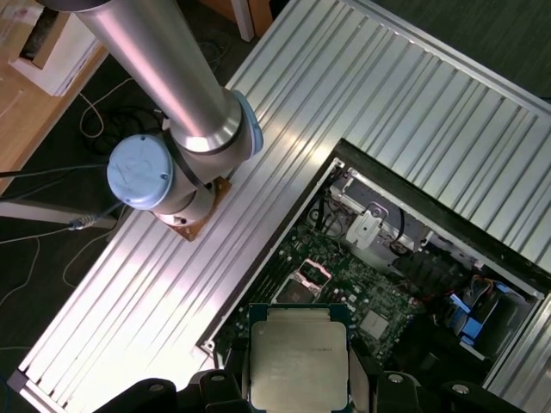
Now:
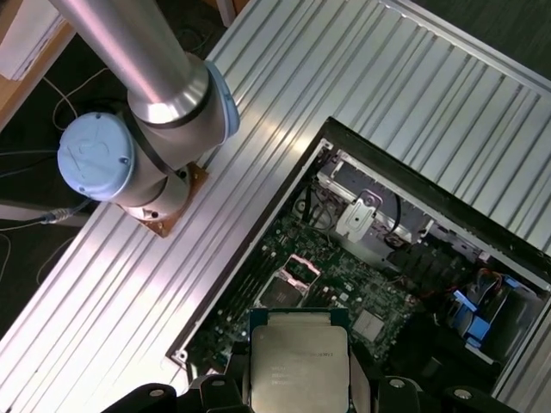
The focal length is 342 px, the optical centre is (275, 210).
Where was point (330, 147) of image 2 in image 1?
[342, 165]
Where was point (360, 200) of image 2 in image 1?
[368, 211]
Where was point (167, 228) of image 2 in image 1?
[194, 233]
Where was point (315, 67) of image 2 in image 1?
[329, 88]
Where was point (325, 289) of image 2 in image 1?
[336, 291]
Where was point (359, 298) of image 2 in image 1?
[366, 300]
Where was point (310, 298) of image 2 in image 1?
[322, 299]
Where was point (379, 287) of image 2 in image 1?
[384, 290]
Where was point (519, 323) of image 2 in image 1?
[510, 325]
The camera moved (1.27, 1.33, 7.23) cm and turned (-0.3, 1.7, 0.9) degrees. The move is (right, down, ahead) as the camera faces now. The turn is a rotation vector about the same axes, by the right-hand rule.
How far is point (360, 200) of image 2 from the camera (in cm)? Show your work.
In image 1: (368, 211)
Lens distortion: small
Without the rotation = (368, 211) rotated by (0.3, -1.7, -0.9) degrees = (357, 208)
Shift in y = 208 − 200 = 8 px, too small to triangulate
Estimated depth ≈ 57.0 cm
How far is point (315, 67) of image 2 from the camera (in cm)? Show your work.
In image 1: (329, 88)
Lens distortion: small
Without the rotation = (329, 88) rotated by (0.3, -1.7, -0.9) degrees = (317, 86)
Shift in y = 86 − 67 = 19 px
Pixels from centre = 86 − 210 = -124 px
Depth = (focal length × move down − pixels from centre × move ahead) ÷ shift = (342 × 1.33 − (-124) × 7.23) ÷ 19 = (454.86 − (-896.52)) ÷ 19 = 1351.38 ÷ 19 = 71.1 cm
